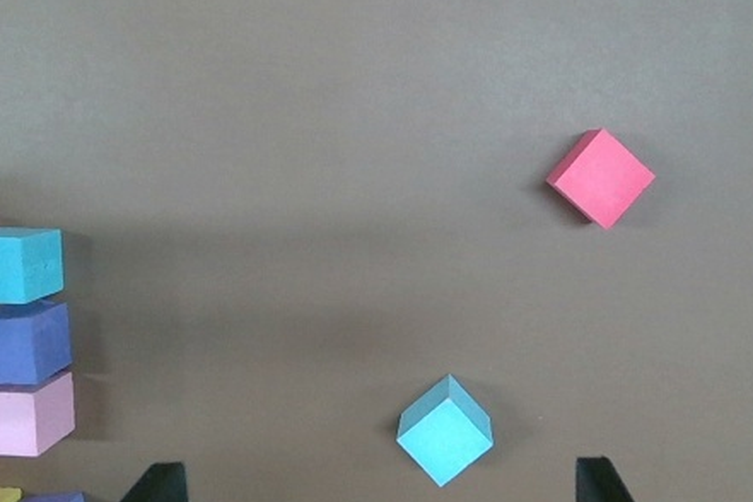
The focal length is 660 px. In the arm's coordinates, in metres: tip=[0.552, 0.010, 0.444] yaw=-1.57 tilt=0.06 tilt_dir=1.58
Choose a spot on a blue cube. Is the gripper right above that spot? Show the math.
Blue cube: at (444, 431)
Going straight down, the gripper lands at: (439, 236)
Offset right in the picture ≈ 0.005 m
Offset up in the picture ≈ -0.162 m
Picture right, in the arm's axes = (cos(yaw), sin(yaw)) = (cos(-1.57), sin(-1.57)) = (0.001, -1.000)
Picture up, in the arm's axes = (-sin(yaw), cos(yaw)) = (1.000, 0.001)
Move = offset right × picture right + offset up × picture up = 0.005 × (0.001, -1.000) + (-0.162) × (1.000, 0.001) = (-0.162, -0.005) m
Goal = tip + move = (0.552, 0.010) + (-0.162, -0.005) = (0.390, 0.005) m
Length of the move = √((-0.162)² + (-0.005)²) = 0.162 m
Lined up (within 0.02 m)? 0.162 ≥ 0.02, so no
